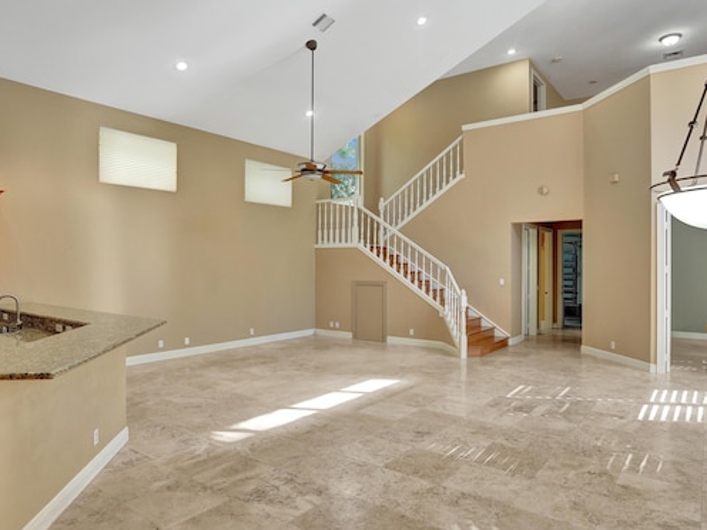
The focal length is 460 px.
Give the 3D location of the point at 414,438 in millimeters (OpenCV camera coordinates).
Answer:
(559, 1596, 4215)

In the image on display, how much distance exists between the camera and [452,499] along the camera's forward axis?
122 inches

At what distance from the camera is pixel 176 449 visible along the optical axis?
396 centimetres

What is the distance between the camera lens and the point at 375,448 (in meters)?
3.98

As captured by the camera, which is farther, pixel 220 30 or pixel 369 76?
pixel 369 76

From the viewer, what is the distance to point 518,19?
7777 mm

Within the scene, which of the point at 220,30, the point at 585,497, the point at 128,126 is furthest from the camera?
the point at 128,126

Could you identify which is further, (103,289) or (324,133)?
(324,133)

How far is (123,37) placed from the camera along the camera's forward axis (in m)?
5.66

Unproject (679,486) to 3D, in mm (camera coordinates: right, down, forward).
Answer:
(2341, 1593, 3268)

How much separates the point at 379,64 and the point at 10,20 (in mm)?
5216

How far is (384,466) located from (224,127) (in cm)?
664

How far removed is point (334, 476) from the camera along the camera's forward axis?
3442 millimetres

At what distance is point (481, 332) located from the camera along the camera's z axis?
8.66 m

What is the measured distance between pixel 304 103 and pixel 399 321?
14.9ft

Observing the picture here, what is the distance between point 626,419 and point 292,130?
23.9ft

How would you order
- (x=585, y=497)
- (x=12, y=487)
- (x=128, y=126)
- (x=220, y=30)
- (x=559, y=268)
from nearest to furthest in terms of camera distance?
(x=12, y=487)
(x=585, y=497)
(x=220, y=30)
(x=128, y=126)
(x=559, y=268)

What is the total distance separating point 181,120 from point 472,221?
5.74 m

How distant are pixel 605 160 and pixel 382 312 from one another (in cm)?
482

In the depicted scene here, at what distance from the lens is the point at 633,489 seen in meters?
3.23

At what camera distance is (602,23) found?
833cm

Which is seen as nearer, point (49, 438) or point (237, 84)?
point (49, 438)

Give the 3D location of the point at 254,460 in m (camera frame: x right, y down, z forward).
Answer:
(-0.80, 1.59, 3.73)
